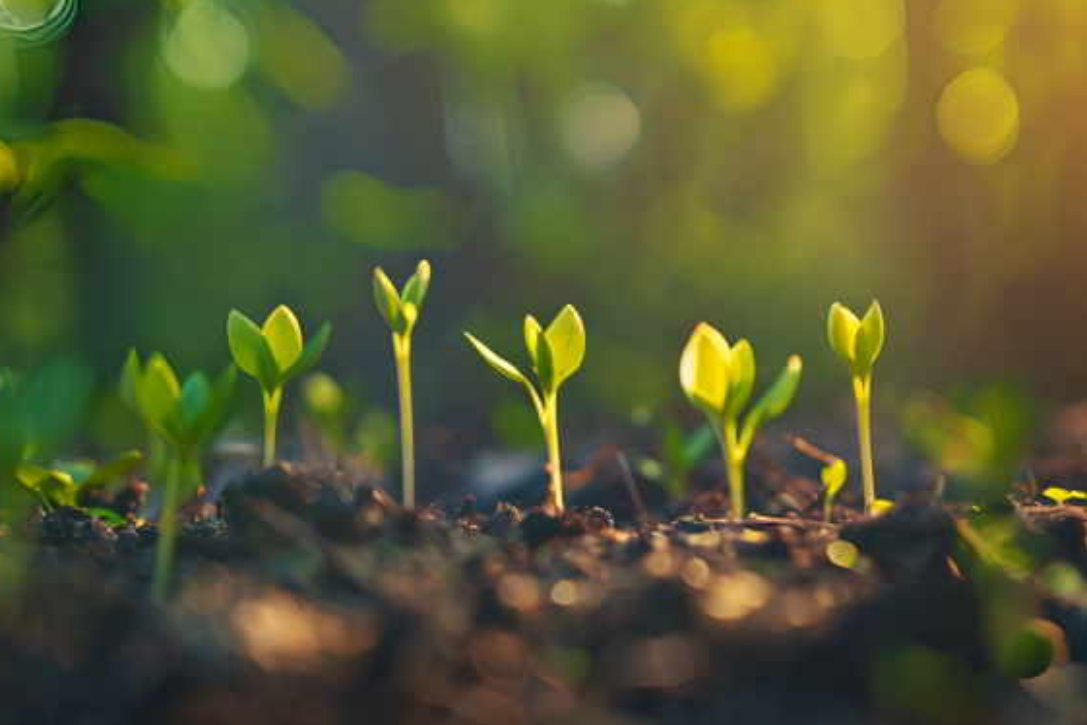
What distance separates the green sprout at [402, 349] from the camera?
Approximately 194 millimetres
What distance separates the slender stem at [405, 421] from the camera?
Approximately 196 millimetres
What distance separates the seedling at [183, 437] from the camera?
Approximately 143 millimetres
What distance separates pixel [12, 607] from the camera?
Approximately 122 millimetres
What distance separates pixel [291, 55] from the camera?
Approximately 389 millimetres
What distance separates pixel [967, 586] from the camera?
Approximately 130 millimetres
